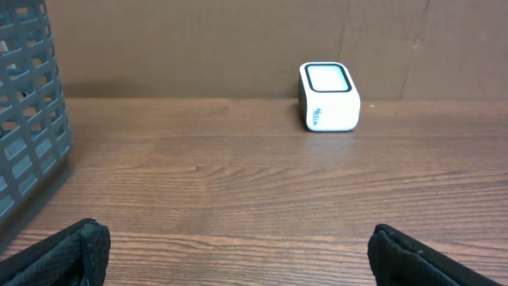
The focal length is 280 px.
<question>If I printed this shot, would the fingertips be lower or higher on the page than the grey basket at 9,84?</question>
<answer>lower</answer>
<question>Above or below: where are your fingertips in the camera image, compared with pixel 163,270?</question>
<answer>above</answer>
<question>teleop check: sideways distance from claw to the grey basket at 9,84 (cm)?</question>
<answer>left: 21.4</answer>
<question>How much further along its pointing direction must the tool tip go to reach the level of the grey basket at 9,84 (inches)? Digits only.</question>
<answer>7.3</answer>
